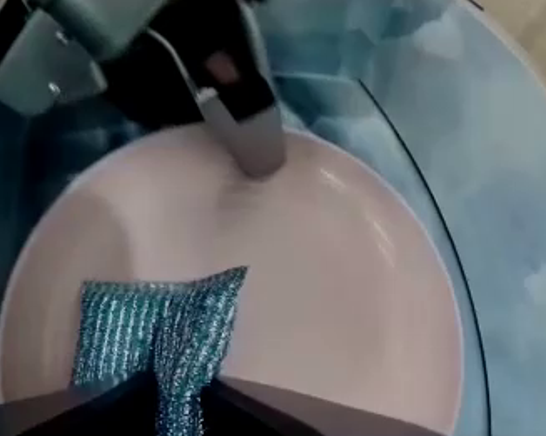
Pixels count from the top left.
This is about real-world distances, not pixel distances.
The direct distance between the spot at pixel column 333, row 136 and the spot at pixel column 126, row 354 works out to 21.6 cm.
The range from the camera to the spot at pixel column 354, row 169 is 16.2 cm.
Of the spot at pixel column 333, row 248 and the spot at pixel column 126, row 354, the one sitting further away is the spot at pixel column 333, row 248.
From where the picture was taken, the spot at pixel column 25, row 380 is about 6.5 cm away.
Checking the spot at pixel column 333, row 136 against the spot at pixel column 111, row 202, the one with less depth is the spot at pixel column 111, row 202.
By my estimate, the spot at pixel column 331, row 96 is 24.7 cm from the camera.
